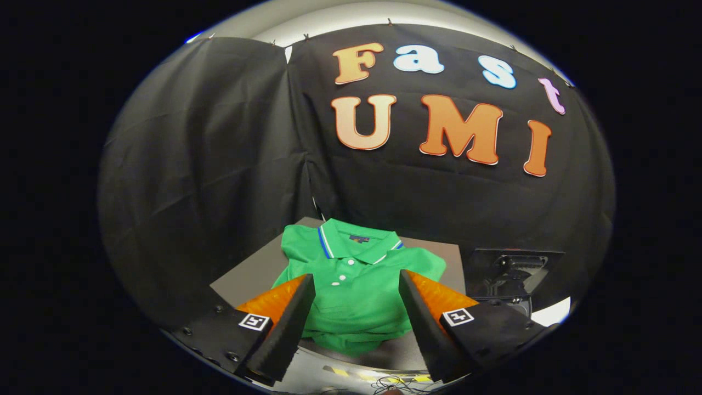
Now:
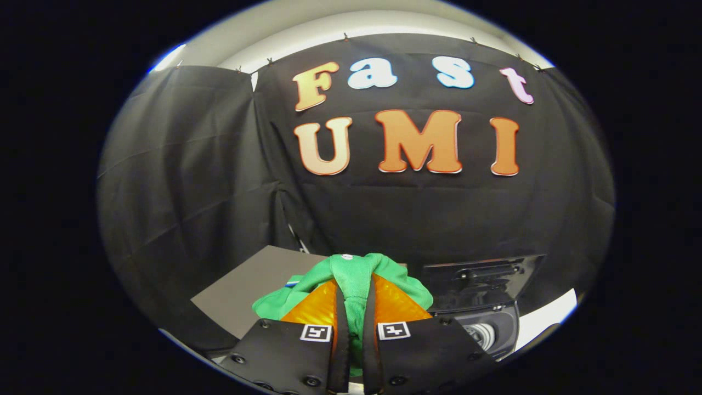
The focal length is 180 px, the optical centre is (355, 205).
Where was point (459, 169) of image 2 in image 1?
[496, 161]
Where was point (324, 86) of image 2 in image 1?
[368, 64]
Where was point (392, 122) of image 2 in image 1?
[438, 106]
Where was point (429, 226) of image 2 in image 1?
[458, 213]
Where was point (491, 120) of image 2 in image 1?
[529, 122]
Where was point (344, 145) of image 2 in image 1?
[386, 121]
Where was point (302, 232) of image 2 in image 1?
[325, 206]
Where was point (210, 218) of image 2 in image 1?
[231, 186]
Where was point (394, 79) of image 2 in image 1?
[440, 67]
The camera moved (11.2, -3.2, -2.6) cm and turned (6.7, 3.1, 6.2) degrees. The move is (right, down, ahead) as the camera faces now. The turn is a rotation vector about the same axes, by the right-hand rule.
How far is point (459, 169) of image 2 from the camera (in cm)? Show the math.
Match in image 1: (496, 161)
Lens distortion: too large to triangulate
Depth: about 69.8 cm
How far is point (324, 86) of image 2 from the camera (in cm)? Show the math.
Match in image 1: (368, 64)
Lens distortion: too large to triangulate
Depth: about 75.7 cm
